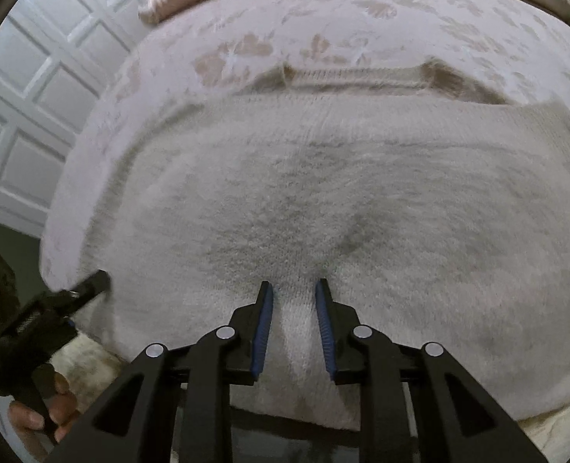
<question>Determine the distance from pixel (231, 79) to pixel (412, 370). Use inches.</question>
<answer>Estimated: 11.7 inches.</answer>
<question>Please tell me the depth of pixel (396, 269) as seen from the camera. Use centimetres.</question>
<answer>About 11.2 centimetres.</answer>
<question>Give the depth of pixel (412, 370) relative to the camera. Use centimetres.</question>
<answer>The depth is 6.1 centimetres.</answer>
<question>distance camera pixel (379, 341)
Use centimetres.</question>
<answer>Roughly 7.1 centimetres.</answer>
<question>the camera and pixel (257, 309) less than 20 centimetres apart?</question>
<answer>Yes</answer>
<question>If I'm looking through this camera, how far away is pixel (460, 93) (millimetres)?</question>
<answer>Maybe 129 millimetres.</answer>
